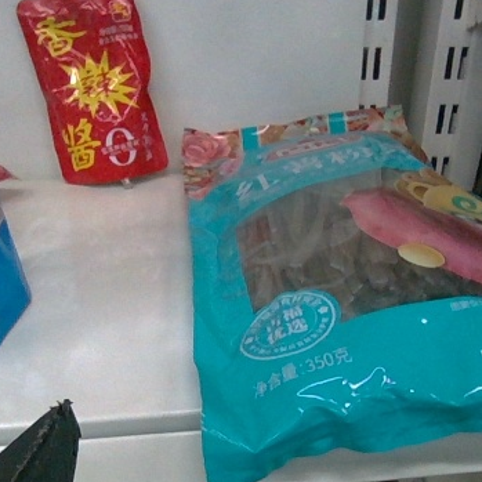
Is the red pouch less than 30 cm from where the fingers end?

No.

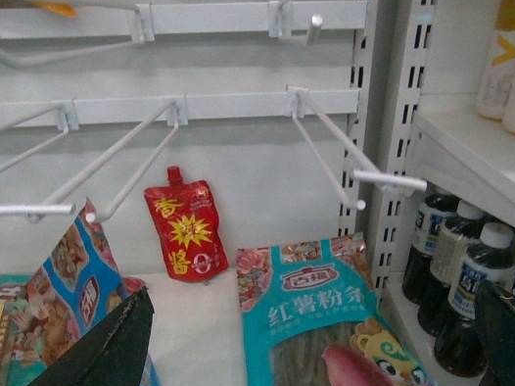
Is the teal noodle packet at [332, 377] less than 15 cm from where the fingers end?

No.

